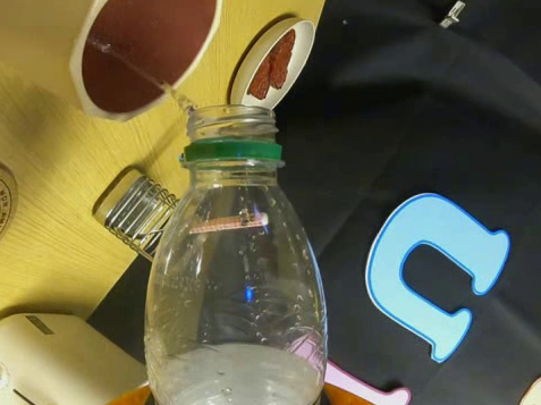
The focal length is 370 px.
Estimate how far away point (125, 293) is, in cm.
61.7
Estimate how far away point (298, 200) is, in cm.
66.7
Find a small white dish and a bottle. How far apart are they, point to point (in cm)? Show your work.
Small white dish: at (301, 25), depth ≈ 44.4 cm
Bottle: at (235, 286), depth ≈ 9.6 cm
Gap across the image ≈ 35.9 cm
Depth gap = 44.4 - 9.6 = 34.8 cm
Straight-line distance = √(gap across the image² + depth gap²) = √(35.9² + 34.8²) = 50.0 cm
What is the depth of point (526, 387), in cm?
61.9
